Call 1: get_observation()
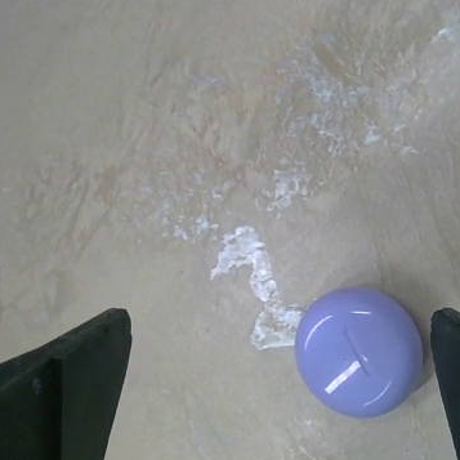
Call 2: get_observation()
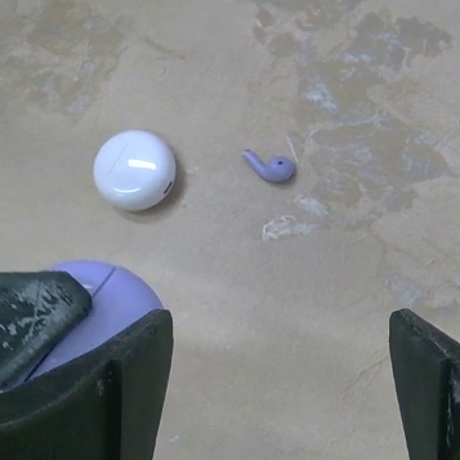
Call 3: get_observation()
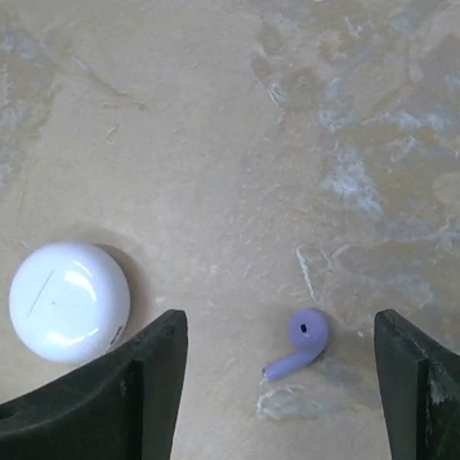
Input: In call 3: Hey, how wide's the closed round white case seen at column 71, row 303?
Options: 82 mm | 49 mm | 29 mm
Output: 49 mm
